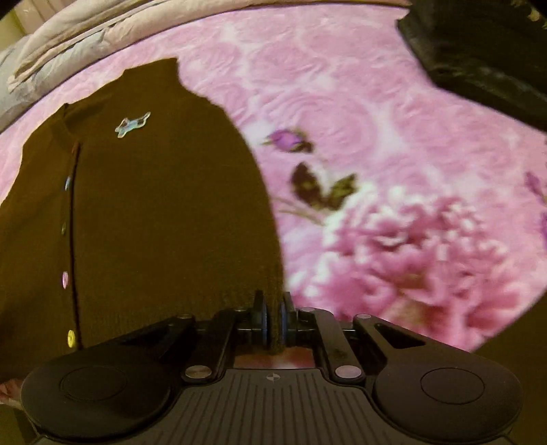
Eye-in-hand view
Which of point 160,185 and the pink flowered blanket at 342,103 is at the front, depth-wise? -> point 160,185
what depth is point 147,145 at -> 20.9 centimetres
What's the camera depth reading for point 62,194? -> 19.7 centimetres
Can you tell me whether point 311,227 or point 267,82 is closer to the camera? -> point 311,227
